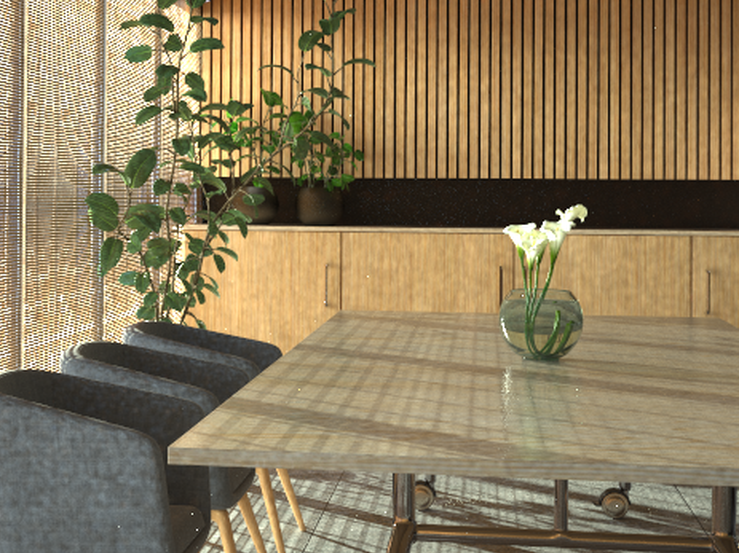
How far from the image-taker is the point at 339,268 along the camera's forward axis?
34.0ft

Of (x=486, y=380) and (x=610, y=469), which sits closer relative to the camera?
(x=610, y=469)

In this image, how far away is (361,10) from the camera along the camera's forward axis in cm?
1084

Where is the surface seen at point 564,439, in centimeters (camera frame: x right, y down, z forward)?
(46, 38, 343)

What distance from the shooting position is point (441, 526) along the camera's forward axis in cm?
391

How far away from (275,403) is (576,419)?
80 centimetres

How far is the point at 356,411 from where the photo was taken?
12.4ft

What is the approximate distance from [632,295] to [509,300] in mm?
5349

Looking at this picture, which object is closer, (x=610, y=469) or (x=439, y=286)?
(x=610, y=469)

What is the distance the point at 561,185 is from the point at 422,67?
4.59ft

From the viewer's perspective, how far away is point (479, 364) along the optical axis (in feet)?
16.1

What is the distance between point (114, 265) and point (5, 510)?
3.91m

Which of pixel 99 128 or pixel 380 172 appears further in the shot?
pixel 380 172

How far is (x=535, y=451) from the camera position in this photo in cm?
325

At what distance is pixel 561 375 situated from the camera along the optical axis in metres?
4.64

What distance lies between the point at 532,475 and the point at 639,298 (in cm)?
723

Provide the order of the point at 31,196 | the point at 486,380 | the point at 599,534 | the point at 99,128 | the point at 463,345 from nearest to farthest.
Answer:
1. the point at 599,534
2. the point at 486,380
3. the point at 463,345
4. the point at 31,196
5. the point at 99,128

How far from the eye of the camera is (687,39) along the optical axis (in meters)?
10.7

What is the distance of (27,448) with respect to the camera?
401 centimetres

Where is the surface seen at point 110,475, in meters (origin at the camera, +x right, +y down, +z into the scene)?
(-0.73, 0.56, 3.97)

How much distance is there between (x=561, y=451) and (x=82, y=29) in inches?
203

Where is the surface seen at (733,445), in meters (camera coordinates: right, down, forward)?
(0.84, 0.39, 3.40)

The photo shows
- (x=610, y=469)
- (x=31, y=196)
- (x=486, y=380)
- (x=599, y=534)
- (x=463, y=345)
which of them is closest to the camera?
(x=610, y=469)
